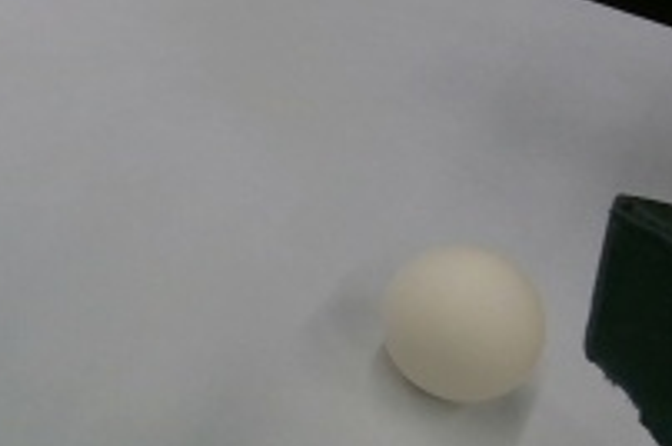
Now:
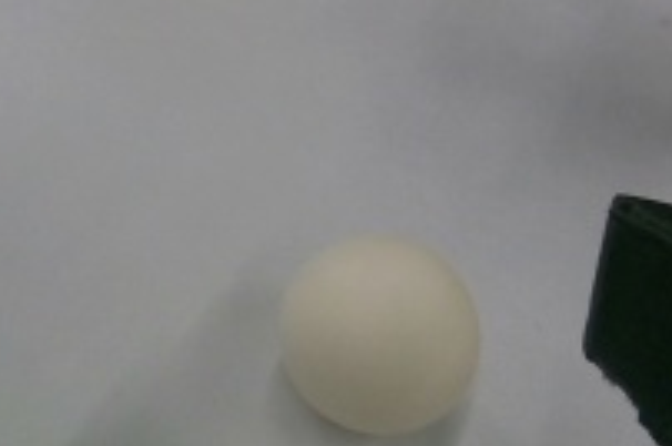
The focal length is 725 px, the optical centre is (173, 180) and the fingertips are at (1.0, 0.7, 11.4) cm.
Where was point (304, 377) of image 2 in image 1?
[402, 356]
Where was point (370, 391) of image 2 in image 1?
[459, 361]
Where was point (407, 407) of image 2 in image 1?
[489, 379]
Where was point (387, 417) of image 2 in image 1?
[473, 387]
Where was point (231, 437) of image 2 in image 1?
[341, 403]
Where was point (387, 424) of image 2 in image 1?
[472, 392]
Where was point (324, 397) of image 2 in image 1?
[419, 371]
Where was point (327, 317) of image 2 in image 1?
[423, 306]
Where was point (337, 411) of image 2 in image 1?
[430, 382]
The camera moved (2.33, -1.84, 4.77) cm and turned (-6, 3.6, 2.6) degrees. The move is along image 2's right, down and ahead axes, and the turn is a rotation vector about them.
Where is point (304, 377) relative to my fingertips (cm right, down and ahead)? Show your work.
Match in image 1: (402, 356)
Lens distortion: small
Without the rotation = (402, 356) rotated by (6, -3.6, -2.6) degrees = (355, 266)
Shift in y = 266 - 377 = -111 px
Pixels from centre = 266 - 180 = 86 px
Depth = (focal length · move down - pixels from centre · move ahead) / shift = (725 · (-1.84) - 86 · 4.77) / (-111) = (-1334 - 410.22) / (-111) = -1744.22 / (-111) = 15.7 cm
Right of the camera = (x - centre x) · depth / focal length = (304 - 173) · 15.7 / 725 = 2.8 cm
Down from the camera = (y - centre y) · depth / focal length = (377 - 180) · 15.7 / 725 = 4.3 cm
Offset = (right, down, depth) - fingertips = (2.8, 4.3, 15.7) - (1.0, 0.7, 11.4) = (1.8, 3.6, 4.3) cm
Would closing now pinch that exact spot? no
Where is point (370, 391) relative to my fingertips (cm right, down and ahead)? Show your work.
Match in image 1: (459, 361)
Lens distortion: small
Without the rotation = (459, 361) rotated by (6, -3.6, -2.6) degrees = (409, 268)
Shift in y = 268 - 391 = -123 px
Pixels from centre = 268 - 180 = 88 px
Depth = (focal length · move down - pixels from centre · move ahead) / shift = (725 · (-1.84) - 88 · 4.77) / (-123) = (-1334 - 419.76) / (-123) = -1753.76 / (-123) = 14.3 cm
Right of the camera = (x - centre x) · depth / focal length = (370 - 173) · 14.3 / 725 = 3.9 cm
Down from the camera = (y - centre y) · depth / focal length = (391 - 180) · 14.3 / 725 = 4.2 cm
Offset = (right, down, depth) - fingertips = (3.9, 4.2, 14.3) - (1.0, 0.7, 11.4) = (2.9, 3.5, 2.9) cm
Would closing now pinch that exact spot? no
